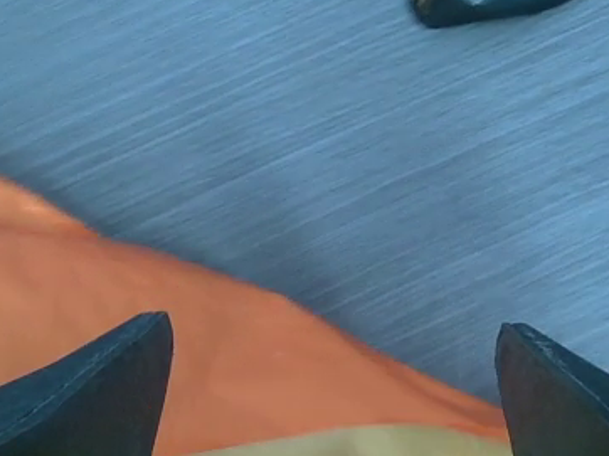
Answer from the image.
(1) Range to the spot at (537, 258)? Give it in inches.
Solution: 11.3 in.
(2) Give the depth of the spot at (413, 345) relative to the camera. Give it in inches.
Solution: 11.2 in.
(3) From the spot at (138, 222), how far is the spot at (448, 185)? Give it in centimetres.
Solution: 14.0 cm.
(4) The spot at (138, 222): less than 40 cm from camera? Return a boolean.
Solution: True
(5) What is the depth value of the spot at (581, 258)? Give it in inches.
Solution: 11.2 in.
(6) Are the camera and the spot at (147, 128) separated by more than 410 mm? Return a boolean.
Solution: False
